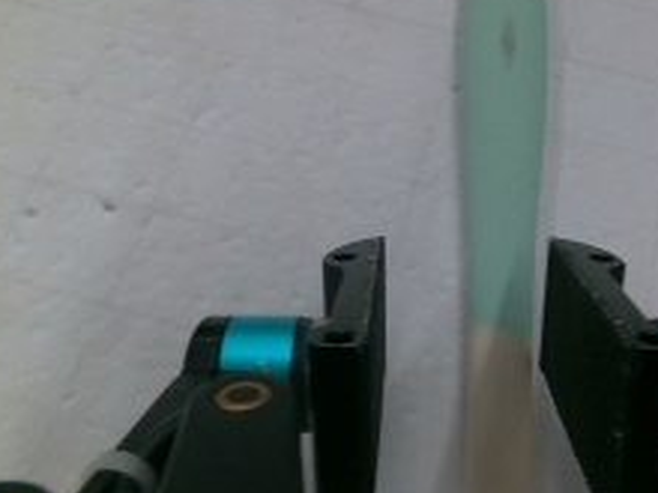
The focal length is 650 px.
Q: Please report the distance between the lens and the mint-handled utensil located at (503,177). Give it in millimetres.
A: 129 mm.
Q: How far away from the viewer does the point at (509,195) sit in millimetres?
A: 127 mm.
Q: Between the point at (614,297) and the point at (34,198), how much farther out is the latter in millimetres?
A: 56 mm.
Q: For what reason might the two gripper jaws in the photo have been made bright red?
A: The jaws are black, not red.
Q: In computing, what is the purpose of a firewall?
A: Filtering network traffic for security
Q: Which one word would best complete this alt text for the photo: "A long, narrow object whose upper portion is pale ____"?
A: Green
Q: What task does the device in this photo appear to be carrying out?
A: Positioning to grasp a long, narrow object
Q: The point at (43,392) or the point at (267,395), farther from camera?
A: The point at (43,392).
